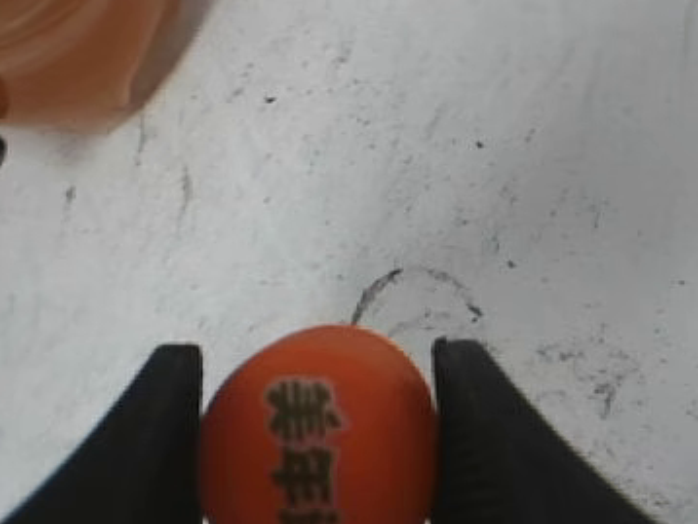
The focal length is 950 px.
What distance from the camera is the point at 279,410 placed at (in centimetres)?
10.5

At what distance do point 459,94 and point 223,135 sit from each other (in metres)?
0.056

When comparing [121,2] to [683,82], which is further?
[683,82]

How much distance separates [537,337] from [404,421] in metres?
0.111

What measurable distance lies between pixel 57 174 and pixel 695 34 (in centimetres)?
15.0

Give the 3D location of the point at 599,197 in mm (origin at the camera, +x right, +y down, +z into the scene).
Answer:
(56, -14, 213)

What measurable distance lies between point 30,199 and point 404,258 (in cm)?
9.1

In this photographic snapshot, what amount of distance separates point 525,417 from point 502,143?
12.6cm

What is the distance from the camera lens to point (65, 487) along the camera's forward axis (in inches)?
3.38

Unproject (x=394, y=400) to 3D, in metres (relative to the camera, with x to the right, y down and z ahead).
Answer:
(0.005, 0.016, 0.109)

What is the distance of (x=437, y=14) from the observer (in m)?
0.218

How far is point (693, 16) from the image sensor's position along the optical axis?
0.212 meters

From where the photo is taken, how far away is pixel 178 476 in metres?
0.097

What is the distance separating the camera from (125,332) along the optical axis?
8.85 inches

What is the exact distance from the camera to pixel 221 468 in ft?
0.351

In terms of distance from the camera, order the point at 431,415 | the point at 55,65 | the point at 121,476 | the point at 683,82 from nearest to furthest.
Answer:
the point at 121,476 → the point at 431,415 → the point at 55,65 → the point at 683,82

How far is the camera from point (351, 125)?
22.0cm

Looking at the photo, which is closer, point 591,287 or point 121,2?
point 121,2

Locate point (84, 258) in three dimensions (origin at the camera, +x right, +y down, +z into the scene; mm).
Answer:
(-63, -1, 226)

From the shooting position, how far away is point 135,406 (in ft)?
0.328

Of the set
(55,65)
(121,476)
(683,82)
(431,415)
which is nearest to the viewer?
(121,476)

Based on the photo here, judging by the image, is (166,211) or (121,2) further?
(166,211)
